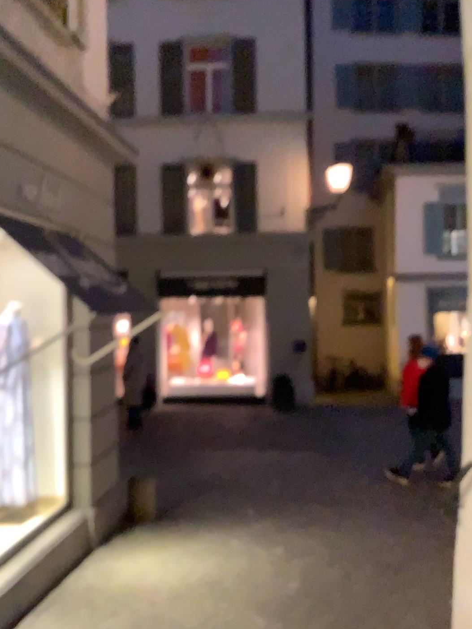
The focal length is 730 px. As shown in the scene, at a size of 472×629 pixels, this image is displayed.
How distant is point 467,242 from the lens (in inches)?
146

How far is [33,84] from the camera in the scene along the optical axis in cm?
490

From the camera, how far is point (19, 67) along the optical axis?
4.65m

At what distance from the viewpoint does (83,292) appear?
186 inches

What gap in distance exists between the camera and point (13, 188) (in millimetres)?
4792

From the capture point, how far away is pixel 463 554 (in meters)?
3.41

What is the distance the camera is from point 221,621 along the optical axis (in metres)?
4.85
